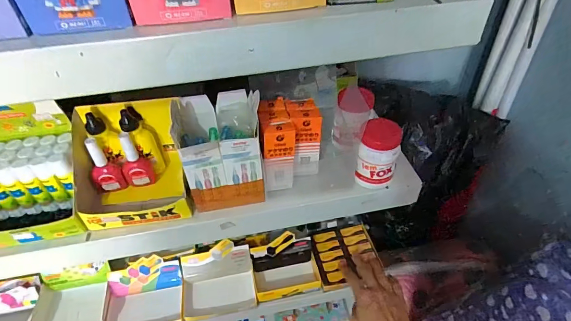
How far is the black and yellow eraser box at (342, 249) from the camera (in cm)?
71.2
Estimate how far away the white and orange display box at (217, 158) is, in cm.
44.2
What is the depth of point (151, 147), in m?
0.395
